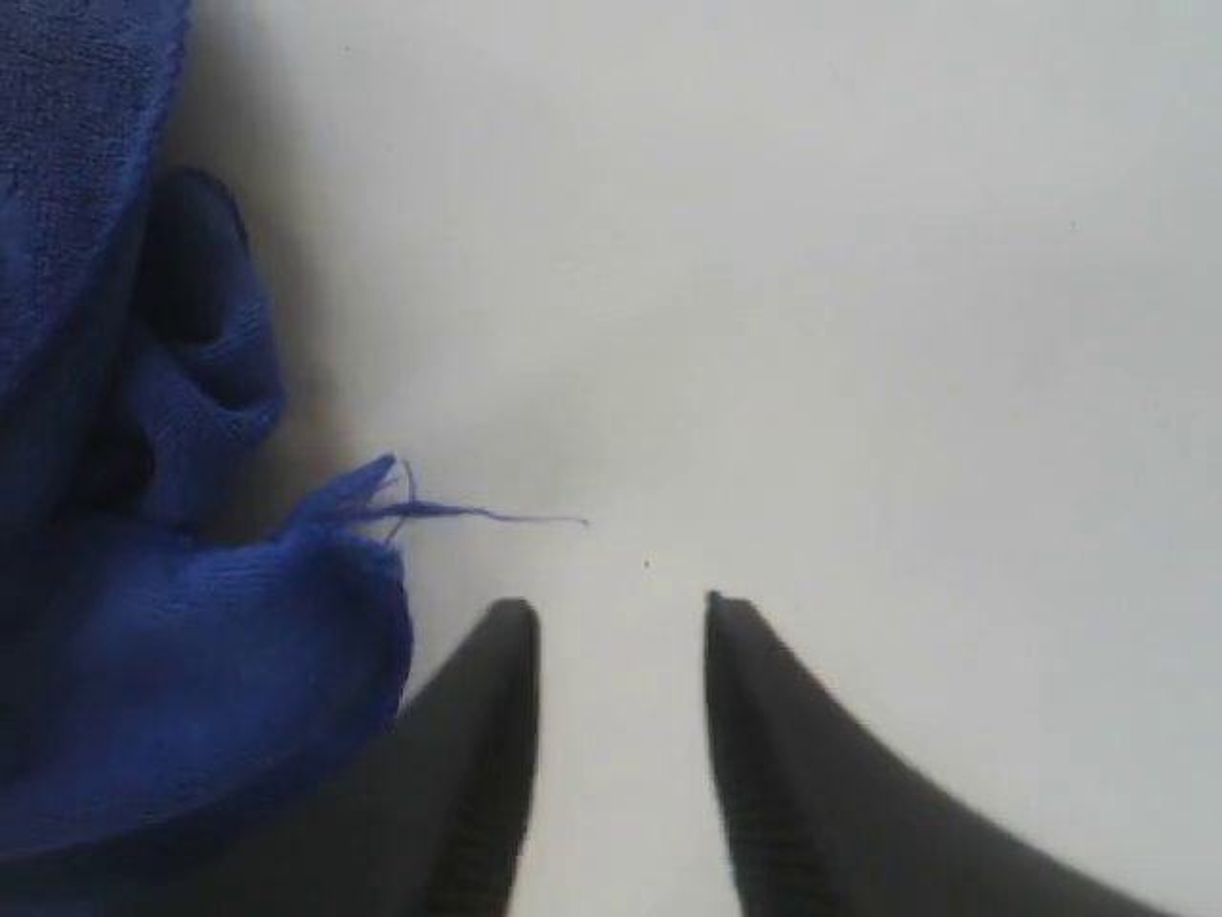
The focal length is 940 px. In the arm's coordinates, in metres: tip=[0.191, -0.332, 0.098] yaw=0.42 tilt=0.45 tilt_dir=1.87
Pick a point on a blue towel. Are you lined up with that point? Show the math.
Blue towel: at (155, 325)
Where the gripper would land: (596, 605)
Gap right in the image: about -0.077 m
Gap up in the image: about 0.051 m
Image right, in the arm's axes = (cos(yaw), sin(yaw)) = (cos(0.42), sin(0.42)) = (0.913, 0.408)
Image up, in the arm's axes = (-sin(yaw), cos(yaw)) = (-0.408, 0.913)
Move = gap right * image right + gap up * image up = -0.077 * (0.913, 0.408) + 0.051 * (-0.408, 0.913) = (-0.091, 0.015) m
New position = tip + move = (0.191, -0.332) + (-0.091, 0.015) = (0.100, -0.317) m
Length of the move = sqrt((-0.091)^2 + 0.015^2) = 0.092 m
Lined up (within 0.02 m)? 0.092 >= 0.02, so no
